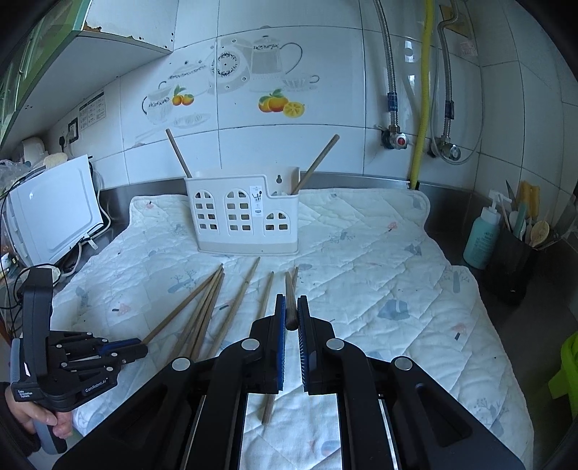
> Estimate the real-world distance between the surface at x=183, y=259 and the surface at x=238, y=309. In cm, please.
17.3 cm
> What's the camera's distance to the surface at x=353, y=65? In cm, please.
34.3 cm
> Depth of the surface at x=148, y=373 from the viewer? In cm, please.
18.0 cm
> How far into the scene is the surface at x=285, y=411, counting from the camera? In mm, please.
159 mm
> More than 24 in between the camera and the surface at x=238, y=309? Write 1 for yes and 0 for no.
0
